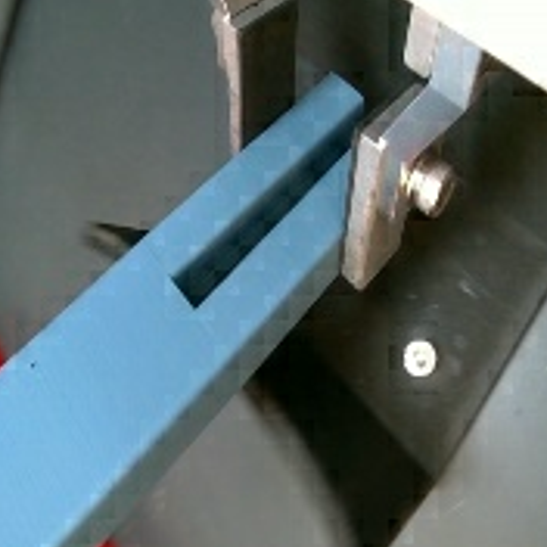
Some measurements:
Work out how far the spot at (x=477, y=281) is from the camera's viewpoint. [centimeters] 16.5 centimeters
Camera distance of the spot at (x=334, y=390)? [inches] 7.0 inches
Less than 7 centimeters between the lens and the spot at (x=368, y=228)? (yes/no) no
